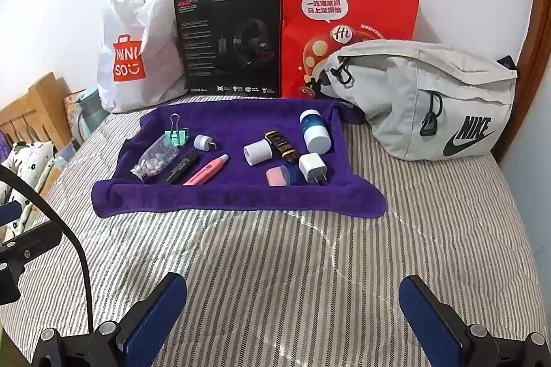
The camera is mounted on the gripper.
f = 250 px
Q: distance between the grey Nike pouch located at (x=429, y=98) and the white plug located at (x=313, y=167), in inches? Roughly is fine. 7 inches
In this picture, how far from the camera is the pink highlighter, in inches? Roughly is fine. 13 inches
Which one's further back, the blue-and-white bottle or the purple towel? The blue-and-white bottle
